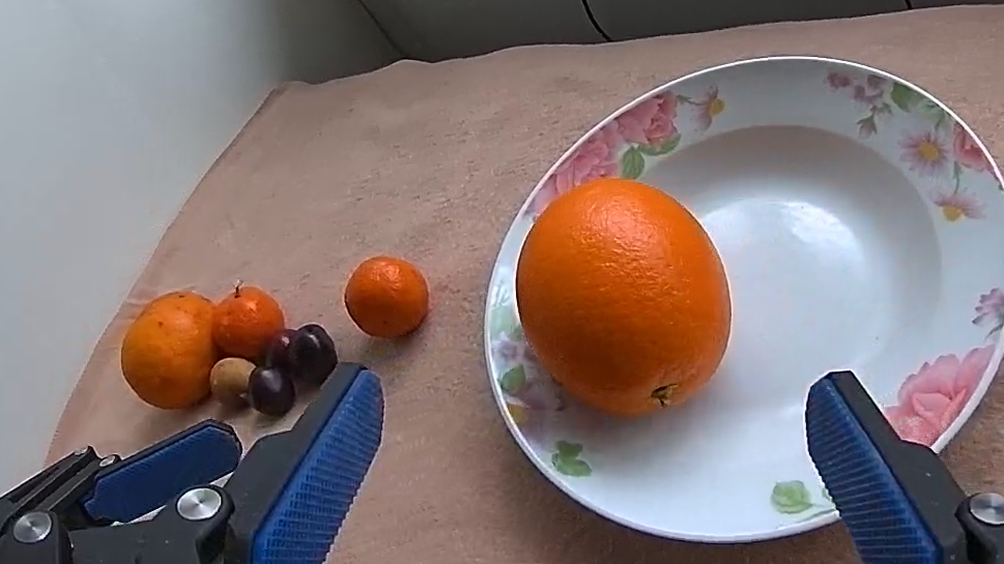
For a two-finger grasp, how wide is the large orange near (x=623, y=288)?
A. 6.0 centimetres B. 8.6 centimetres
A
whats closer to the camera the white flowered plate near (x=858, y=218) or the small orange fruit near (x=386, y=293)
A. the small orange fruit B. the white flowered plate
B
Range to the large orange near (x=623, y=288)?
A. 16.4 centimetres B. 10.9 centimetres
A
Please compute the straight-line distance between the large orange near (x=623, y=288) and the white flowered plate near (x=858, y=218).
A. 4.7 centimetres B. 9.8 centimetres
B
